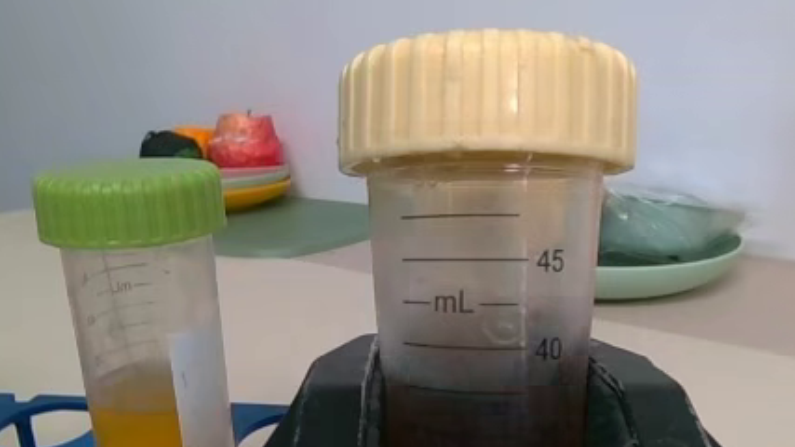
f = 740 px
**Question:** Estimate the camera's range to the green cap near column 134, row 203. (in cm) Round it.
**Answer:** approximately 12 cm

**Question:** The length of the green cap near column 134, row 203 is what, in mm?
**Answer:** approximately 32 mm

